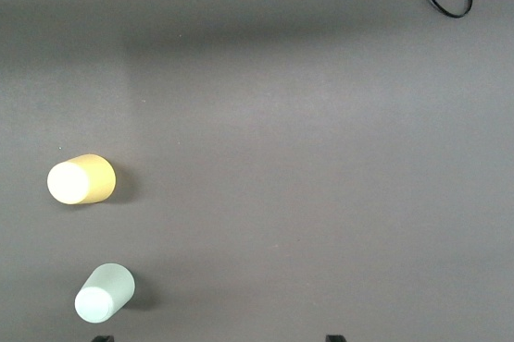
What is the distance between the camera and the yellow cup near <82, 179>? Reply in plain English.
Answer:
About 48.0cm.
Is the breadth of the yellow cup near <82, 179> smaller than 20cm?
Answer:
Yes
